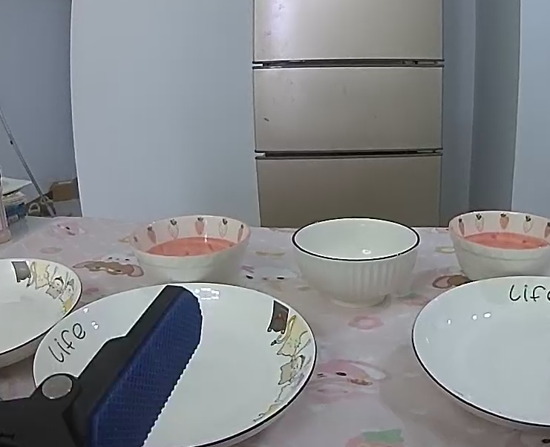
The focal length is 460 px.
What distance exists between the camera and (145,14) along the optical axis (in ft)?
5.375

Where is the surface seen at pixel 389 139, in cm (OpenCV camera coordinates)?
(30.3, -22.2, 117.4)

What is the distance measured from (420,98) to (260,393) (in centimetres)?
102.4

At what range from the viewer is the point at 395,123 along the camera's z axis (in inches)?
45.56

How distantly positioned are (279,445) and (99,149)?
5.975ft

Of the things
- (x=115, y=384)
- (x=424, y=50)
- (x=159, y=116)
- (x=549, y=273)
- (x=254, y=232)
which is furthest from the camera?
(x=159, y=116)

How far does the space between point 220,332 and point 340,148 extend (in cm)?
91.6

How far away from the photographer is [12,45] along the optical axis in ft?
8.900

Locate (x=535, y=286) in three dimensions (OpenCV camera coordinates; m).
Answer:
(0.223, 0.062, 0.351)

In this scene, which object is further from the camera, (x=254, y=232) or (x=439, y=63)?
(x=439, y=63)

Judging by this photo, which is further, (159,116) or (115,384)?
(159,116)

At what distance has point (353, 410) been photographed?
0.897ft

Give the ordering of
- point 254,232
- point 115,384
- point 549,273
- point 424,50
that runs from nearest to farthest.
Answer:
point 115,384 → point 549,273 → point 254,232 → point 424,50

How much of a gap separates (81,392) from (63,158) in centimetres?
376.7

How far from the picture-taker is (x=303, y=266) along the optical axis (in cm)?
39.3

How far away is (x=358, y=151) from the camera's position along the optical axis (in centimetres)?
119.4

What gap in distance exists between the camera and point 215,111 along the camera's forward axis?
1725 mm

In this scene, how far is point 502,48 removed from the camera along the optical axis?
124.2 cm

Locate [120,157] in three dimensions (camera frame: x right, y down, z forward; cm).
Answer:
(-66.2, -25.4, 184.1)

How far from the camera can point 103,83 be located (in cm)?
175.1

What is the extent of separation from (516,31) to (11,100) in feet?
10.279

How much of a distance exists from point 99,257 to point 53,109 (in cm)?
323.4

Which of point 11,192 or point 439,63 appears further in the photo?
point 439,63
